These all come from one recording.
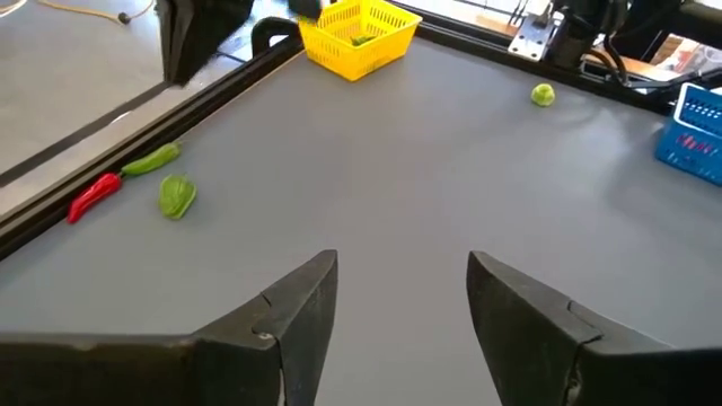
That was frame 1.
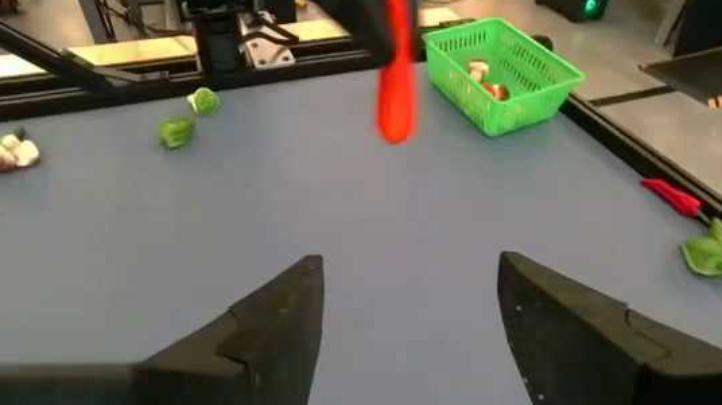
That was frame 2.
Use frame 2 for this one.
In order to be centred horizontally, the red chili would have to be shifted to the left.
